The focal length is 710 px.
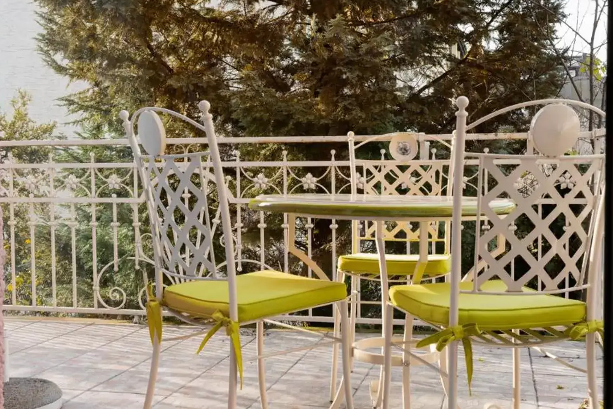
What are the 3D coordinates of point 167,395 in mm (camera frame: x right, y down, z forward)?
(-580, 800, 2977)

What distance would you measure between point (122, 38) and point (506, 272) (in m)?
5.91

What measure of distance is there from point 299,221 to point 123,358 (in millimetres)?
2682

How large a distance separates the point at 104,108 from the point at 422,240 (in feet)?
18.3

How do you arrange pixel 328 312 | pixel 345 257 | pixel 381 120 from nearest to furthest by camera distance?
pixel 345 257
pixel 328 312
pixel 381 120

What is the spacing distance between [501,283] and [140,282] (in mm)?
4724

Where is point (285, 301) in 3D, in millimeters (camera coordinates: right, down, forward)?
(-62, 288, 2098)

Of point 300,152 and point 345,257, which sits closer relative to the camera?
point 345,257

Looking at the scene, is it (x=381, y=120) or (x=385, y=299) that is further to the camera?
(x=381, y=120)

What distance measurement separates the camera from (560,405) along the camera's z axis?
2823 mm

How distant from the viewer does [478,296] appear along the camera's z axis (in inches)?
81.0

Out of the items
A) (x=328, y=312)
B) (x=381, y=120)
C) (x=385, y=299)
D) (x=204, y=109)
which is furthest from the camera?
(x=381, y=120)

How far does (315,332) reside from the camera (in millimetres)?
2862

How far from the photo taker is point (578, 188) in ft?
6.33

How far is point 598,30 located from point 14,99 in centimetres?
581

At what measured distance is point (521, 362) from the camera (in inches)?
139

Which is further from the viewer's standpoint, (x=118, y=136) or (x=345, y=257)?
(x=118, y=136)

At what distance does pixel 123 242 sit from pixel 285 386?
4.03 m

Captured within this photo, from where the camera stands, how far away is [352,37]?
6.41 m

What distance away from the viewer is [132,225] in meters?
6.76

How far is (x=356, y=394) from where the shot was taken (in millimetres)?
2994

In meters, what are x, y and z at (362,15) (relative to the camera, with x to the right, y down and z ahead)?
(0.54, -1.81, 6.80)

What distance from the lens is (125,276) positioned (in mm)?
6667
